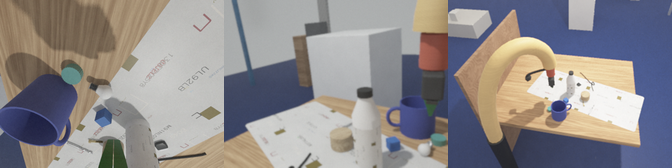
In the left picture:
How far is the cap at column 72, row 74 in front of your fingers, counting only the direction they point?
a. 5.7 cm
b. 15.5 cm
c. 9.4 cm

c

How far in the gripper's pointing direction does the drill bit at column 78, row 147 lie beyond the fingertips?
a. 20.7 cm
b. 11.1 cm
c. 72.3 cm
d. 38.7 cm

b

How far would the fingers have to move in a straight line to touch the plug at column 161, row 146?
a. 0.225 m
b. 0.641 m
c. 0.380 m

a

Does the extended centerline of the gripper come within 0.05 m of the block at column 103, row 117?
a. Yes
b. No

b

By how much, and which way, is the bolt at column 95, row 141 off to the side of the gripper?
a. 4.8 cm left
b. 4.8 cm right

a

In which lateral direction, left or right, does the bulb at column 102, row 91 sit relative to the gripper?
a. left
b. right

a

